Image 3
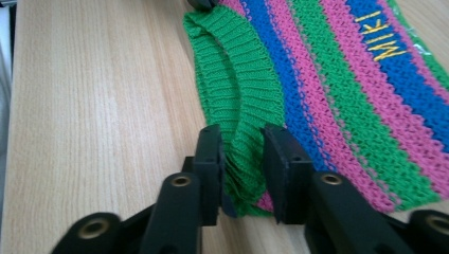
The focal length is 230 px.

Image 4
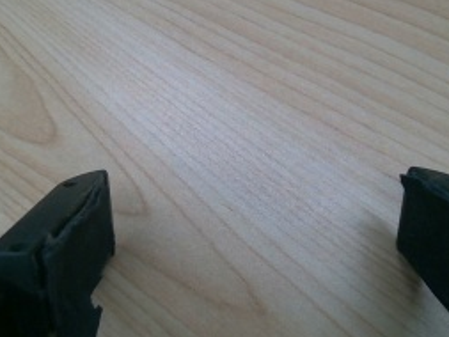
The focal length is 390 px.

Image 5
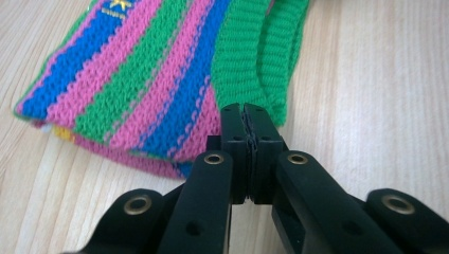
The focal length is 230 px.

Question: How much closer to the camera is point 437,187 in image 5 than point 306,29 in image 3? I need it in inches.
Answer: 1.8

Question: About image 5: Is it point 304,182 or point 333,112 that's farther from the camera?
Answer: point 333,112

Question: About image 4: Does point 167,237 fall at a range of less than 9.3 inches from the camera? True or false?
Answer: True

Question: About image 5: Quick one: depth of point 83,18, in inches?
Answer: 5.0

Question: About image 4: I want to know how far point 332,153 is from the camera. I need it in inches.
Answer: 4.7

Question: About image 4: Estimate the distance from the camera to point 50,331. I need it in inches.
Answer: 2.5

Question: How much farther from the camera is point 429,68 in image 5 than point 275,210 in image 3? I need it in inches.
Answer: 1.3

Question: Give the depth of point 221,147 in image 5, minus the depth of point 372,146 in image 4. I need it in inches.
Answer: -1.4

